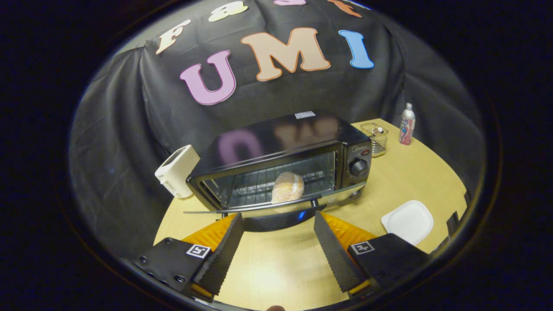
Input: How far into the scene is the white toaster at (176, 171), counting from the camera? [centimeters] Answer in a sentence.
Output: The white toaster at (176, 171) is at a depth of 45.6 cm.
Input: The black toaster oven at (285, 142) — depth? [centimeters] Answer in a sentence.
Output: The depth of the black toaster oven at (285, 142) is 23.9 cm.
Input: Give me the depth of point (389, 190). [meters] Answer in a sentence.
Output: Relative to the camera, point (389, 190) sits at a depth of 0.283 m.
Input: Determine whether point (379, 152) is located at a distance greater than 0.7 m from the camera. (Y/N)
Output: N
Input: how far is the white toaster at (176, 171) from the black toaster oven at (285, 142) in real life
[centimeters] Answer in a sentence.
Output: From the black toaster oven at (285, 142) to the white toaster at (176, 171) it is 48.2 cm.
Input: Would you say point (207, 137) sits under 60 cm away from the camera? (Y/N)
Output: N
